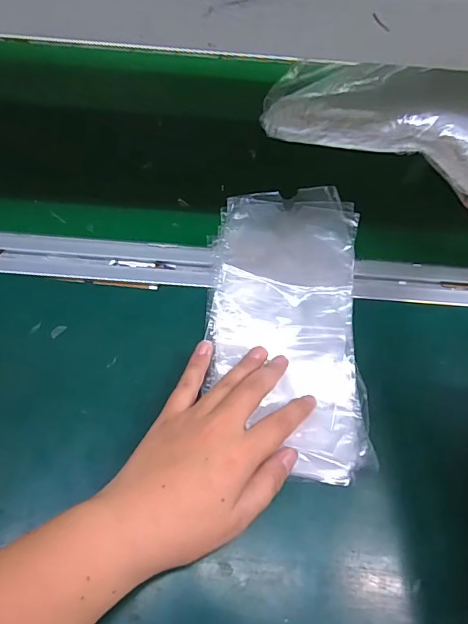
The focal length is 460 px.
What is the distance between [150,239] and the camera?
416mm

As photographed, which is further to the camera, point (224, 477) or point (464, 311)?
point (464, 311)

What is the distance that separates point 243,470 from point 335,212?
0.665 feet

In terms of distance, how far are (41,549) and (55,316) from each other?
182 millimetres

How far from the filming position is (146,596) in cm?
27.1

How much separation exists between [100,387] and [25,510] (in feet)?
0.305

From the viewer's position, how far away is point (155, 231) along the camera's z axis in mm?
420

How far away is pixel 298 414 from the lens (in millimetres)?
305

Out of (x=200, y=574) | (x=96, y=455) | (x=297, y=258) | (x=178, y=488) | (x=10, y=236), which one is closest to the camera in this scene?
(x=178, y=488)

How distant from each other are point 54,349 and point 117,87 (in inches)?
13.73

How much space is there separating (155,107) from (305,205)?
0.289m

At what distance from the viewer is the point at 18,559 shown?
9.04 inches

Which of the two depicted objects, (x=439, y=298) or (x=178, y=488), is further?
(x=439, y=298)

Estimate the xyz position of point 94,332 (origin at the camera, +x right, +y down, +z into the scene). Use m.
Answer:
(-0.111, 0.016, 0.360)

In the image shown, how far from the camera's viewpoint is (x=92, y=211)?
0.426 meters

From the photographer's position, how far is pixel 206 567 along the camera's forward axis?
0.282 metres

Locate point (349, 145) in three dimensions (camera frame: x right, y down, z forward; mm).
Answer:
(83, -120, 336)

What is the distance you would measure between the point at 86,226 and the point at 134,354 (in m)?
0.140

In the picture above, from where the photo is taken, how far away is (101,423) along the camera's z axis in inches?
12.80

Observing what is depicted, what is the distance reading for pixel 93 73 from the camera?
0.533 m

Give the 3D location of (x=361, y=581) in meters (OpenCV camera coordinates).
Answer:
(0.079, 0.167, 0.288)

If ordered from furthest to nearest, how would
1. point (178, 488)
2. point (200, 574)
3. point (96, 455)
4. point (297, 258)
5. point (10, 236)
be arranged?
1. point (10, 236)
2. point (297, 258)
3. point (96, 455)
4. point (200, 574)
5. point (178, 488)
